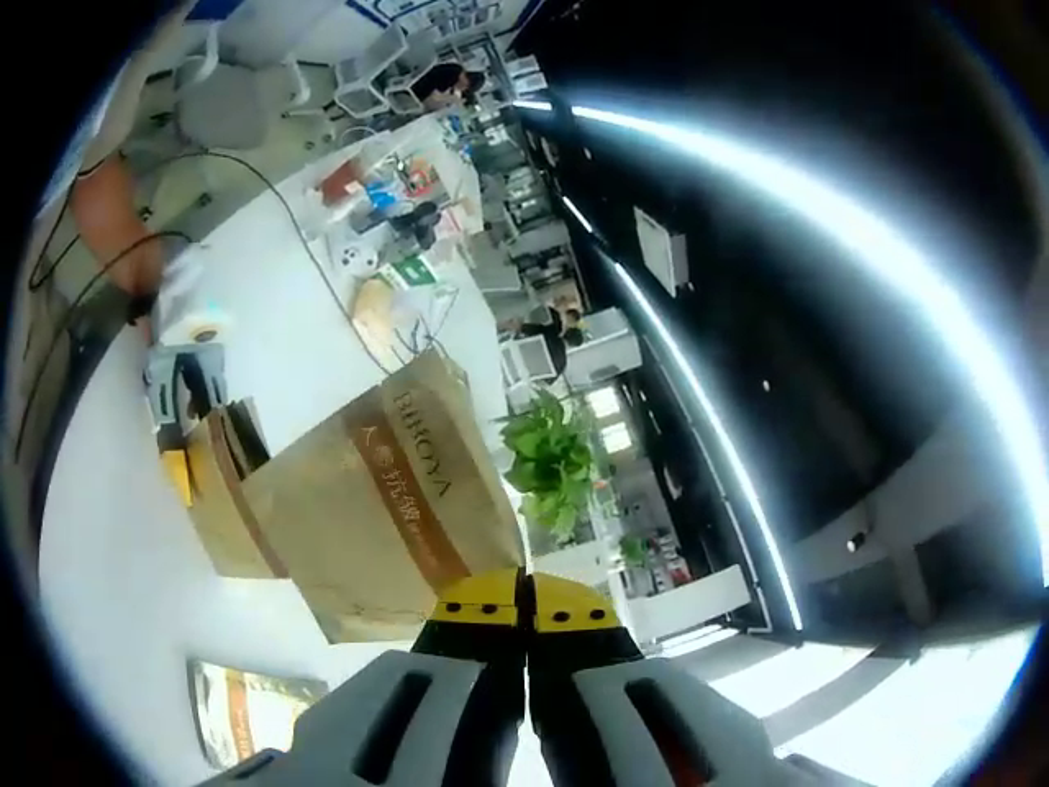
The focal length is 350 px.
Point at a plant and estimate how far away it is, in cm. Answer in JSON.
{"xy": [548, 441], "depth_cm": 80.6}
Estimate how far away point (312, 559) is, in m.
0.136
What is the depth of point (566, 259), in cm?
584.1
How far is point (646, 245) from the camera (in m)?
3.859
